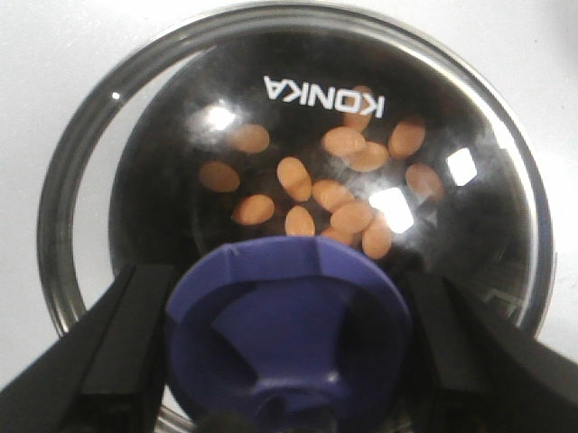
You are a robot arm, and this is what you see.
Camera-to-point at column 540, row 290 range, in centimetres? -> About 18.7 centimeters.
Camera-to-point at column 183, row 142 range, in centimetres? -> About 18.7 centimeters.
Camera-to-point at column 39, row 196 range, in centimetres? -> About 27.7 centimeters.
